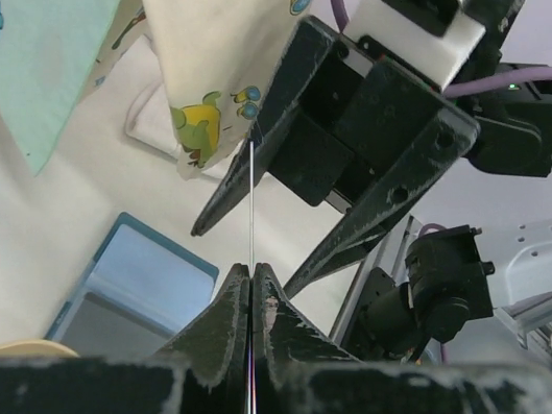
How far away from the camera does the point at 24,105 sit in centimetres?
27.6

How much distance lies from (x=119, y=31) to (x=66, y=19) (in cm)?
2.8

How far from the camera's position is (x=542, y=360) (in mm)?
723

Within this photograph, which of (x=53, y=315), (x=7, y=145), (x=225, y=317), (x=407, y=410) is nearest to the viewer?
(x=407, y=410)

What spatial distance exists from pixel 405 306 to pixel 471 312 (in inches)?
2.58

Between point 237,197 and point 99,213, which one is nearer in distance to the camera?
point 237,197

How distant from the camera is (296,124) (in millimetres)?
260

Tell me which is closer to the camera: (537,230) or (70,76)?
(70,76)

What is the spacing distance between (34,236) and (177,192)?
15.5 centimetres

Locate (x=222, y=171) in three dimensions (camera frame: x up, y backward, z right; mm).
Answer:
(39, -497, -60)

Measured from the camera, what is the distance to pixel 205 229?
0.769 ft

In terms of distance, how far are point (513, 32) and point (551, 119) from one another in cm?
37.2

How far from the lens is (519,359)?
0.681m

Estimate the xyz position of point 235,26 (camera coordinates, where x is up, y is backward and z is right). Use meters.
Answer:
(0.094, -0.237, -0.022)

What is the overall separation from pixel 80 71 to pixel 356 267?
420mm

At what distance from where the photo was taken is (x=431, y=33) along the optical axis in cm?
21.9

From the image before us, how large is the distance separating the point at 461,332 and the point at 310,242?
266 mm

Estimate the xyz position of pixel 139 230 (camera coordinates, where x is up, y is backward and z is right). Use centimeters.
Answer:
(-2.1, -38.9, -12.0)

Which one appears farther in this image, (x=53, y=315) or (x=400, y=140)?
(x=53, y=315)

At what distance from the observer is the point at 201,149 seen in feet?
0.975

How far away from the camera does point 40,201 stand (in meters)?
0.354

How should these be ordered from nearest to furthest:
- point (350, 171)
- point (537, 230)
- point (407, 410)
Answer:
point (407, 410) < point (350, 171) < point (537, 230)

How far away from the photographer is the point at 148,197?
0.430m
